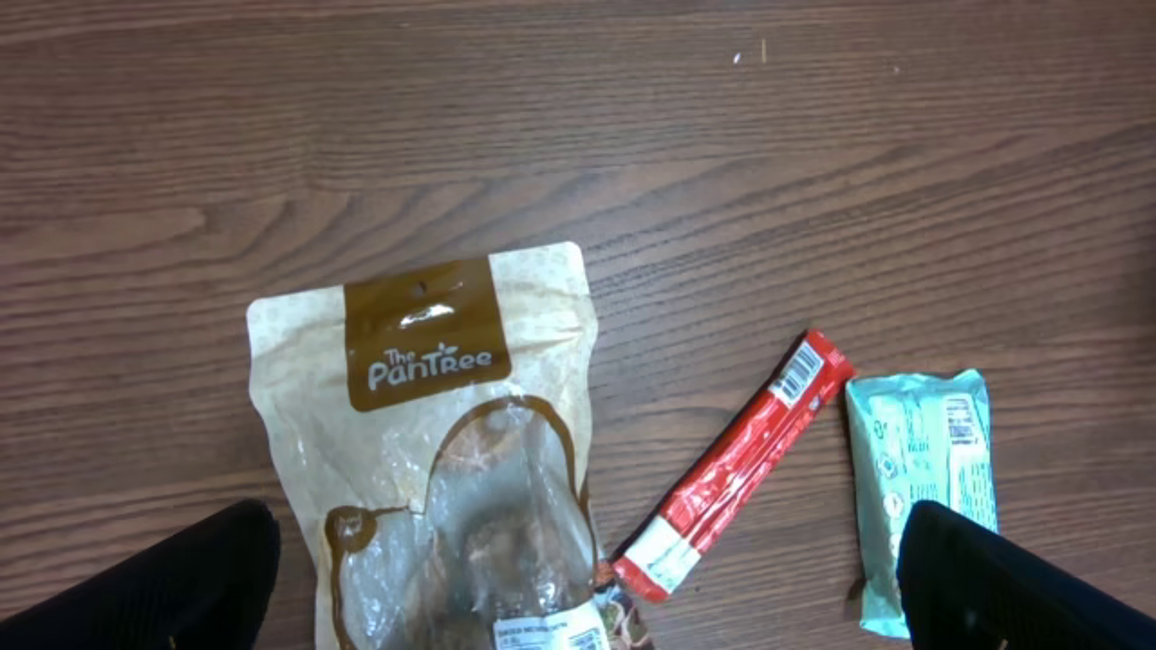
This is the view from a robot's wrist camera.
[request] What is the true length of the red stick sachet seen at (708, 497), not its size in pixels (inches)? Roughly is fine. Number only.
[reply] 6
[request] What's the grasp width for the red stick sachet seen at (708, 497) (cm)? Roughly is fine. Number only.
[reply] 3
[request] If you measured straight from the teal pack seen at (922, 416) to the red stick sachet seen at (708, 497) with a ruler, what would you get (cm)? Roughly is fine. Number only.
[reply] 12
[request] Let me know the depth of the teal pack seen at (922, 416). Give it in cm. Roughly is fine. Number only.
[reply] 30
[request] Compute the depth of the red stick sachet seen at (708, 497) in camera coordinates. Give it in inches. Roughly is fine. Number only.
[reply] 11
